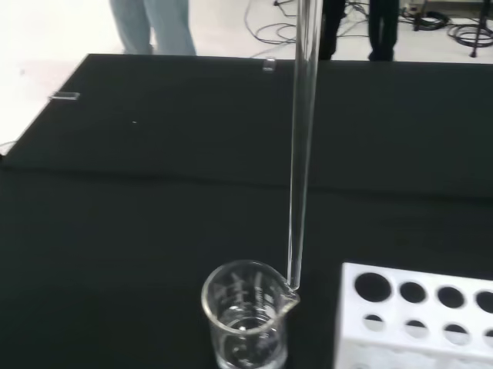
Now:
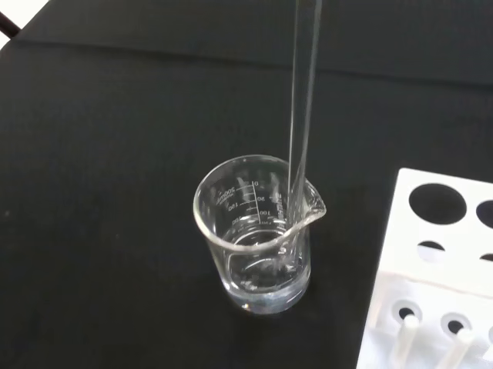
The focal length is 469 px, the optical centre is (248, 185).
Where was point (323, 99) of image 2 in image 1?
[278, 207]
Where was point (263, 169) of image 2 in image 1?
[252, 269]
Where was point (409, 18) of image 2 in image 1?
[334, 140]
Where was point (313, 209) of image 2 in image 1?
[289, 298]
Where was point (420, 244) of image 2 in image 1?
[365, 317]
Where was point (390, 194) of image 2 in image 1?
[338, 281]
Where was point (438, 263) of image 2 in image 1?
[380, 330]
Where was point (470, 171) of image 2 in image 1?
[392, 259]
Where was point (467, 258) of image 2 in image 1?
[398, 325]
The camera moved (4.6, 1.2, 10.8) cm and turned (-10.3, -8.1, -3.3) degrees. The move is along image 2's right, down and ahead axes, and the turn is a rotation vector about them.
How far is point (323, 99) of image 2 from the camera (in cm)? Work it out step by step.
In image 1: (278, 207)
Lens distortion: small
Corrected for the turn = (278, 207) rotated by (10.3, 8.1, 3.3) degrees = (347, 126)
Parallax in y = 126 - 99 = 27 px
Pixels from centre = 126 - 185 = -59 px
Depth = (focal length × move down - pixels from centre × move ahead) / parallax = (469 × 1.2 - (-59) × 10.8) / 27 = (562.8 - (-637.2)) / 27 = 1200 / 27 = 44.4 cm
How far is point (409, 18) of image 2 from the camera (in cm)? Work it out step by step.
In image 1: (334, 140)
Lens distortion: small
Corrected for the turn = (334, 140) rotated by (10.3, 8.1, 3.3) degrees = (414, 56)
Parallax in y = 56 - 18 = 38 px
Pixels from centre = 56 - 185 = -129 px
Depth = (focal length × move down - pixels from centre × move ahead) / parallax = (469 × 1.2 - (-129) × 10.8) / 38 = (562.8 - (-1393.2)) / 38 = 1956 / 38 = 51.5 cm
